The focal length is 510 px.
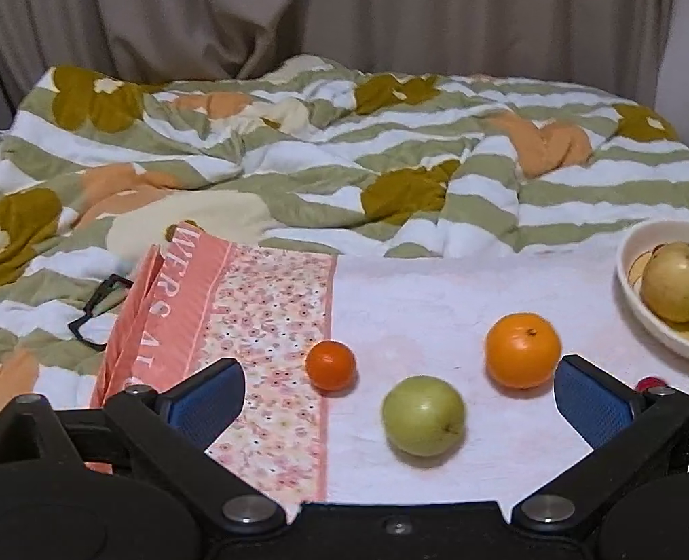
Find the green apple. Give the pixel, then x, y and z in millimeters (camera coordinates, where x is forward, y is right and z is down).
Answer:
[423, 415], at (308, 48, 85)

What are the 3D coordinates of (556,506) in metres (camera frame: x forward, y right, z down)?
(0.061, 0.029, 0.032)

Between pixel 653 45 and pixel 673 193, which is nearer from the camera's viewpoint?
pixel 673 193

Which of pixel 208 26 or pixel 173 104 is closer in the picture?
pixel 173 104

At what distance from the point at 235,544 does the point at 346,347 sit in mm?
318

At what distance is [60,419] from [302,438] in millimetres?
270

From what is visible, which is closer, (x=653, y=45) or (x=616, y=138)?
(x=616, y=138)

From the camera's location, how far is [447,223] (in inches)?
29.30

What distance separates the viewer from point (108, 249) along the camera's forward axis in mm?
777

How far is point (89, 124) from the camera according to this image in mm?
979

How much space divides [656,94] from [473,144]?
2.648 feet

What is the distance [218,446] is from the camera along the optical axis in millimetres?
345

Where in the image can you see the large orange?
[522, 350]

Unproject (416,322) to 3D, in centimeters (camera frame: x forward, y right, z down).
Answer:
(42.3, 6.0, 3.6)

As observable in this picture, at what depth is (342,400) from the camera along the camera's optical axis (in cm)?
37.0

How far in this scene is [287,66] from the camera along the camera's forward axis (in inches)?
51.87

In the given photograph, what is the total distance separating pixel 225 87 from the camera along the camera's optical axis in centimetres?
127.1

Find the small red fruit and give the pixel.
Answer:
(649, 381)

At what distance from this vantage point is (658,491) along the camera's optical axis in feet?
0.192

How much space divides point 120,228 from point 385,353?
1.941 ft

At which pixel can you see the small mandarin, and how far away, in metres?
[330,366], 0.364 metres
